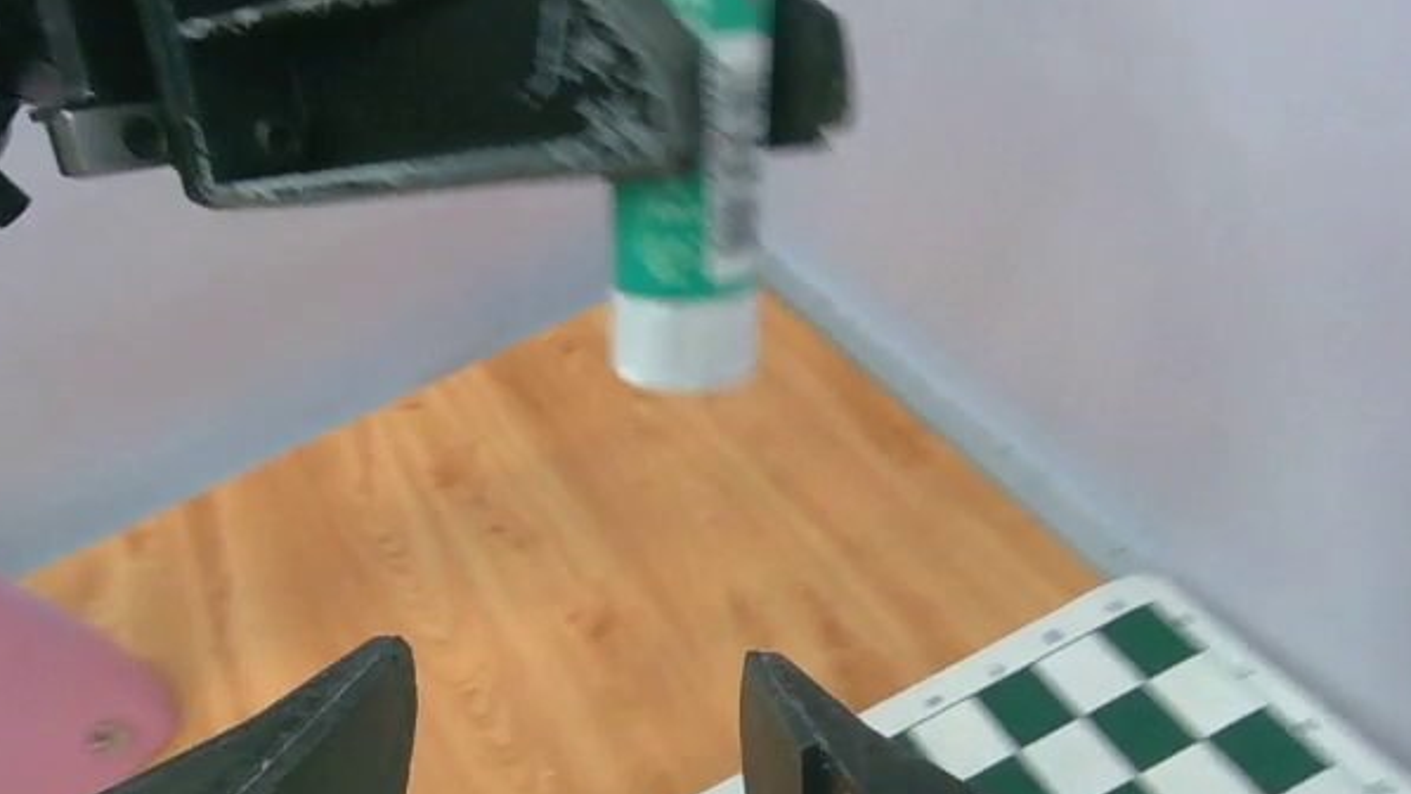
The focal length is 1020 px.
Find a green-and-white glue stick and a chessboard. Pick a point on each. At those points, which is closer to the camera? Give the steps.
Green-and-white glue stick: pixel (684, 298), depth ≈ 12.5 cm
Chessboard: pixel (1114, 719), depth ≈ 48.8 cm
Depths: 12.5 < 48.8
Answer: green-and-white glue stick
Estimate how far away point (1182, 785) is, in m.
0.46
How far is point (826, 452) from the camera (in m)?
0.65
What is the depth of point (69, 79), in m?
0.15
